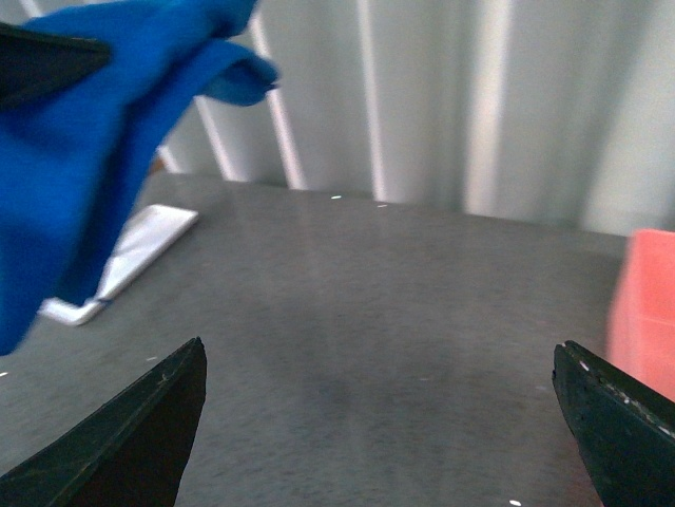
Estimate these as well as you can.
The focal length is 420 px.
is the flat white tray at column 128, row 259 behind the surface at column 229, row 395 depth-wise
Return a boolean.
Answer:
true
